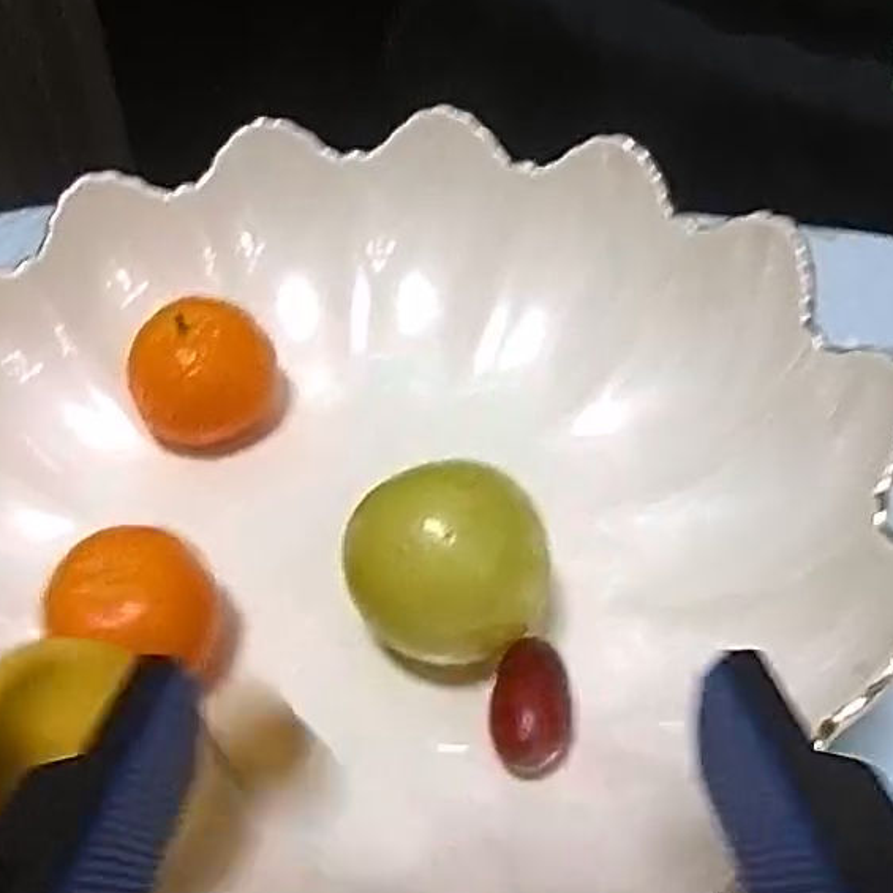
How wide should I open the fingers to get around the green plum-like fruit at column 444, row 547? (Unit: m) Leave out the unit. 0.047
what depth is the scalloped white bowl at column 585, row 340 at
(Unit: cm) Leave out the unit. 29.6
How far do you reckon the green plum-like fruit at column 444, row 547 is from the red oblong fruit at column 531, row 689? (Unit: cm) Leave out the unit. 3.8
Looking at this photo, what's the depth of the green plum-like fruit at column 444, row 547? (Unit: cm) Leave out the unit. 21.3
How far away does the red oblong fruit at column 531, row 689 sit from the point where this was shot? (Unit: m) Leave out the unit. 0.214
